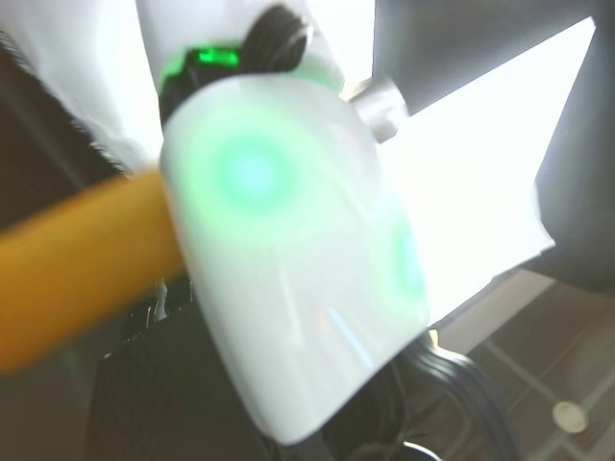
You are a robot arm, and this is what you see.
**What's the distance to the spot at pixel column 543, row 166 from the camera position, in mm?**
566 mm.

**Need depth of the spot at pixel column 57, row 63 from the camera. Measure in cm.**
18.3 cm.

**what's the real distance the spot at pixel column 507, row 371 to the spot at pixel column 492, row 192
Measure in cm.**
185.1 cm.

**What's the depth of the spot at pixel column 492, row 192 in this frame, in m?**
0.533 m.

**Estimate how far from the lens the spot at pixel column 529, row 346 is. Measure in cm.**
201.1 cm.

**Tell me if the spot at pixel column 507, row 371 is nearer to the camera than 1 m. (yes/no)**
No.

